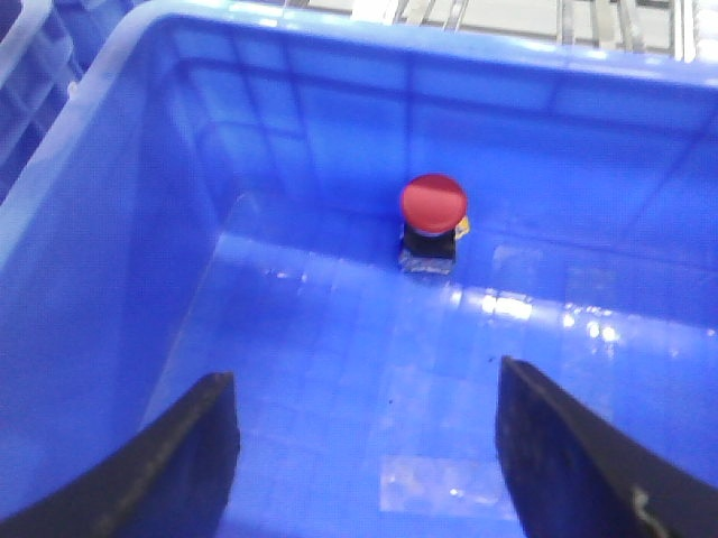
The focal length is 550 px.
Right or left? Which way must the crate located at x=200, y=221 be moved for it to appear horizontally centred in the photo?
Right.
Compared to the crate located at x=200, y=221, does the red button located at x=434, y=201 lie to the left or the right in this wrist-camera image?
Right.
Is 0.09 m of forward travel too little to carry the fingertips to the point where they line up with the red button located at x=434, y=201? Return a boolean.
True
